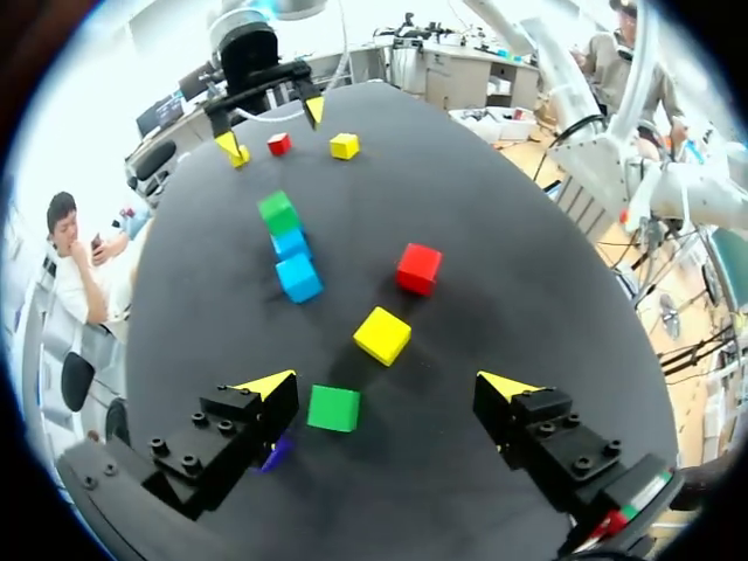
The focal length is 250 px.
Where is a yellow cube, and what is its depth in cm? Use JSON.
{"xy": [382, 336], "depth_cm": 17.9}
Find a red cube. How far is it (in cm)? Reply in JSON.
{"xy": [418, 263], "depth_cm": 20.8}
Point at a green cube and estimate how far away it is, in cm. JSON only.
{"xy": [333, 406], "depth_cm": 15.5}
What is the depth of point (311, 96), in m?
0.205
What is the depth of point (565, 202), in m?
0.494
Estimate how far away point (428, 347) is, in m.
0.202
